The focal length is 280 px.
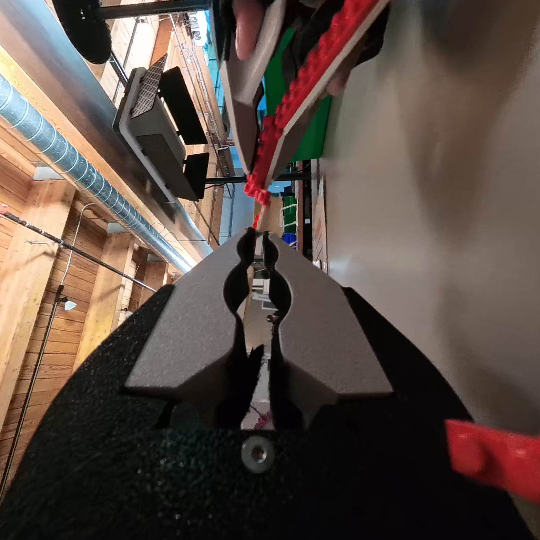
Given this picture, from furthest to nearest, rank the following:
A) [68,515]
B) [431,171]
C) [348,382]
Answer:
[431,171] → [348,382] → [68,515]

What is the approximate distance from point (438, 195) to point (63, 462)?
153 millimetres

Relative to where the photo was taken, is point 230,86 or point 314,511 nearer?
point 314,511

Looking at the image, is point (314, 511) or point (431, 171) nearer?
point (314, 511)

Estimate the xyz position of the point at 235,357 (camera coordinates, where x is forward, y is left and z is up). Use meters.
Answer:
(0.072, 0.009, -0.022)

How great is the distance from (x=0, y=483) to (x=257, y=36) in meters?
4.01

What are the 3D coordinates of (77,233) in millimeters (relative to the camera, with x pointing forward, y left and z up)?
(3246, 2370, 457)

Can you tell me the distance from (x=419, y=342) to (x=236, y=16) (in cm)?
19.3

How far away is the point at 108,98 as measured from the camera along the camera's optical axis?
2.17 meters

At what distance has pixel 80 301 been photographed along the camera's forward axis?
338.2 cm

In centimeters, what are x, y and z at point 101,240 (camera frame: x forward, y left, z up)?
(377.2, 239.1, 43.1)

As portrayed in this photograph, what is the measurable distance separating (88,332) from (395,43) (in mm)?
4157

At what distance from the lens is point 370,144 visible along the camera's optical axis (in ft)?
0.75

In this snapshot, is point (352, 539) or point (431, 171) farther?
point (431, 171)

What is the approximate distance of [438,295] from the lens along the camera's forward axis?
127 mm

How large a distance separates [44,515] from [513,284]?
0.12m

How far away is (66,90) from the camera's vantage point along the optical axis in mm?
2126

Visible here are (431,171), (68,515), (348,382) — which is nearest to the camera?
(68,515)

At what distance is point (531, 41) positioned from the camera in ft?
0.26

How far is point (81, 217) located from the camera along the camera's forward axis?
330.2cm

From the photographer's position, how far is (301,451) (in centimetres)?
5.1

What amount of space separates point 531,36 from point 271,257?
3.97 inches

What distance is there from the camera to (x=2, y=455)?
2.51 meters
